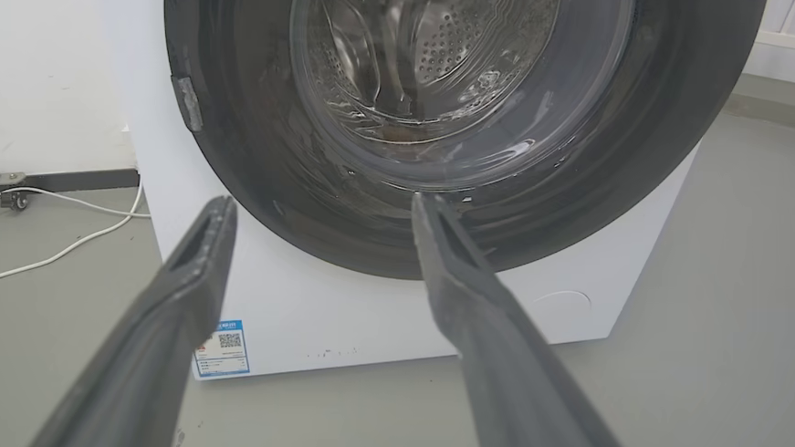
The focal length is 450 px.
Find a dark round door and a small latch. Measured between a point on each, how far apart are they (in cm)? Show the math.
Dark round door: at (684, 94), depth ≈ 41.2 cm
Small latch: at (188, 105), depth ≈ 38.5 cm
Offset in the image plane ≈ 45.4 cm
Depth offset = 41.2 - 38.5 = 2.7 cm
Distance = √(offset in the image plane² + depth offset²) = √(45.4² + 2.7²) = 45.5 cm
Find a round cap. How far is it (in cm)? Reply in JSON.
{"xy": [560, 301], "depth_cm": 62.9}
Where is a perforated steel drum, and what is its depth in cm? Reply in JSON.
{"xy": [455, 37], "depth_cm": 47.1}
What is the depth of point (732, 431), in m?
0.576
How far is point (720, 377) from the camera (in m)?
0.649
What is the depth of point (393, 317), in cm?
60.8
